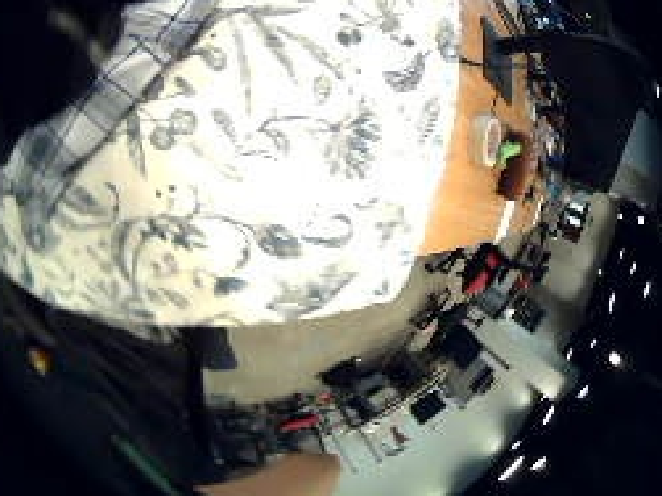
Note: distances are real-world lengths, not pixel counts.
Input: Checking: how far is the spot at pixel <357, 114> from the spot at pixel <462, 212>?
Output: around 34.4 cm
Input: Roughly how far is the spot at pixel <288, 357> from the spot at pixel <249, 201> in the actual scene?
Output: around 172.3 cm
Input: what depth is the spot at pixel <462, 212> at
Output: around 38.8 cm
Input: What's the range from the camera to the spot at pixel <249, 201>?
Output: around 16.1 cm
